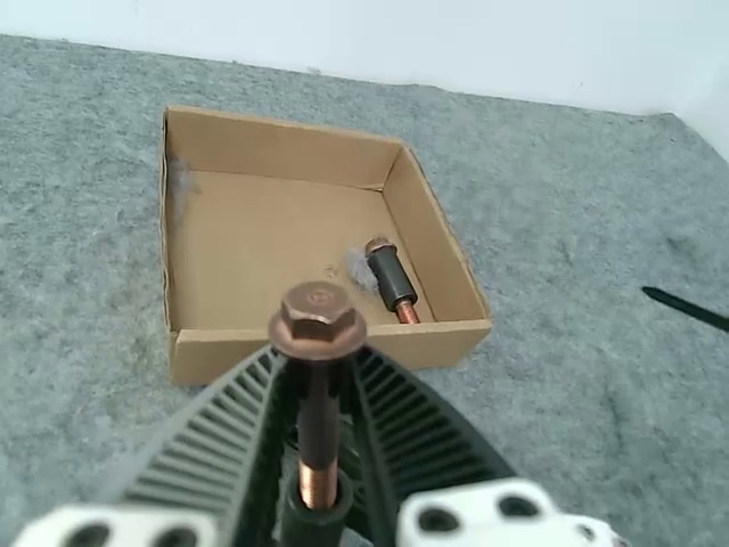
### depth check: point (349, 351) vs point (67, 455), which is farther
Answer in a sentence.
Of point (349, 351) and point (67, 455), the more remote from the camera is point (67, 455).

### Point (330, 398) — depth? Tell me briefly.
The picture puts point (330, 398) at a depth of 11.7 centimeters.

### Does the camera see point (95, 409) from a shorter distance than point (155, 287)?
yes

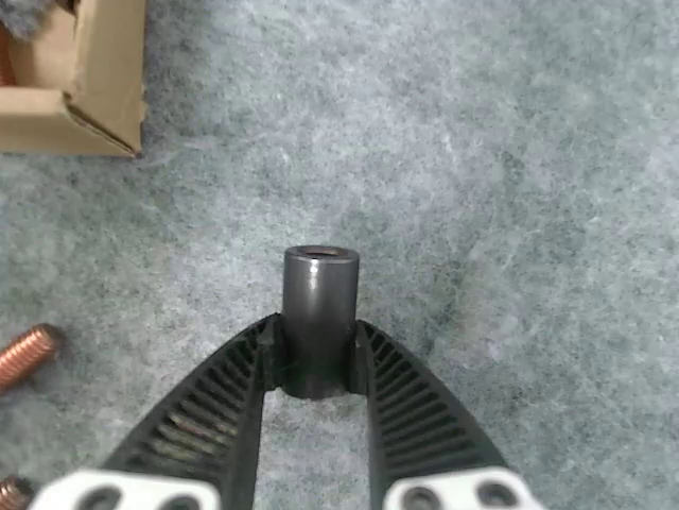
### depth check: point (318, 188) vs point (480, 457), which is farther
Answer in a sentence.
Of point (318, 188) and point (480, 457), the more remote from the camera is point (318, 188).

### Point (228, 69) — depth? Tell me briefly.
The picture puts point (228, 69) at a depth of 14.3 centimeters.

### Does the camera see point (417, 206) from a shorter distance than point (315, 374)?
no

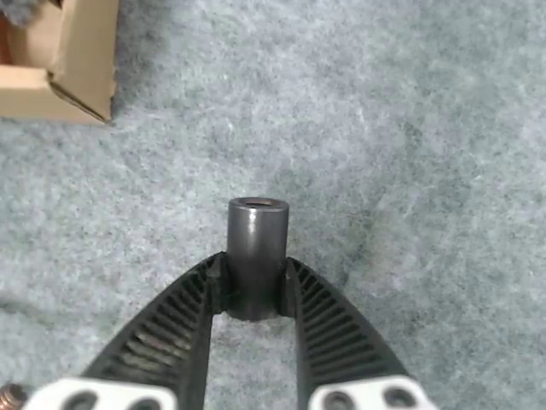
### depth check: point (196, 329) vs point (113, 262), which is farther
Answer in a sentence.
Of point (196, 329) and point (113, 262), the more remote from the camera is point (113, 262).

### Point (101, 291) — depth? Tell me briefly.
The picture puts point (101, 291) at a depth of 13.7 centimeters.

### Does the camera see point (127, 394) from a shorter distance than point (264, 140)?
yes

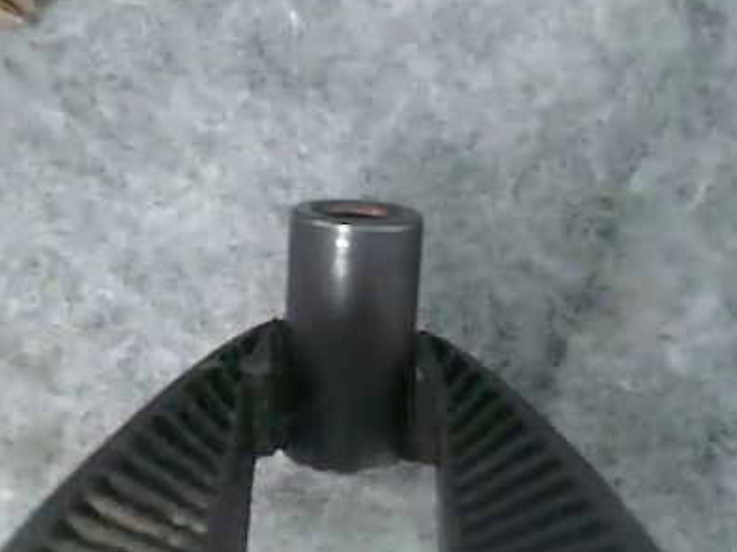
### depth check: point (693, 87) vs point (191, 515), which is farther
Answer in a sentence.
Of point (693, 87) and point (191, 515), the more remote from the camera is point (693, 87).

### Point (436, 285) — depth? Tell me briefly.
The picture puts point (436, 285) at a depth of 13.9 centimeters.

